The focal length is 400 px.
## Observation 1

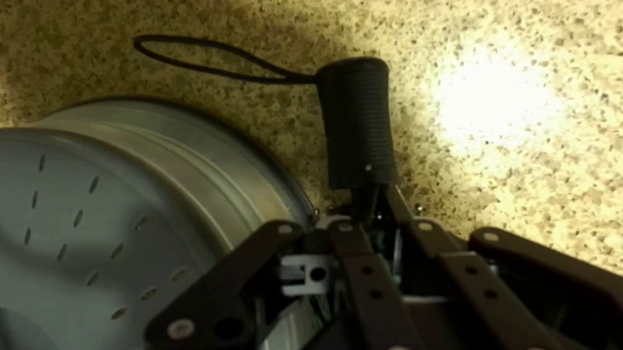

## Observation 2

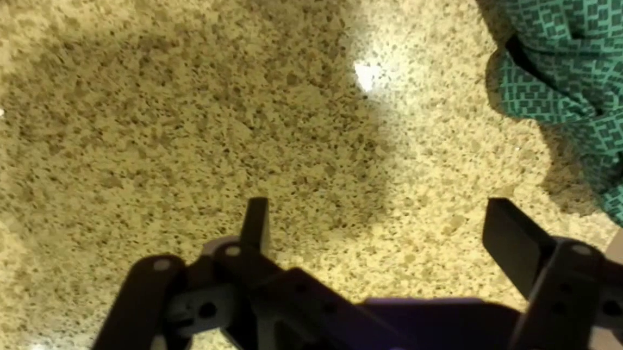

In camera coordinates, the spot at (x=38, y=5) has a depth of twenty-three centimetres.
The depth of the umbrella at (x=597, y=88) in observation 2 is twenty-two centimetres.
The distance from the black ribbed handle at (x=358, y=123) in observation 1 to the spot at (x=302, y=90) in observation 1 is six centimetres.
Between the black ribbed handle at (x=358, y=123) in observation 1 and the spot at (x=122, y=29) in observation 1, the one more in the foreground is the black ribbed handle at (x=358, y=123) in observation 1.
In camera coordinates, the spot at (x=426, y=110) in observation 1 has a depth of twenty-one centimetres.
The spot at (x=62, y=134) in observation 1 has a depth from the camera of fifteen centimetres.
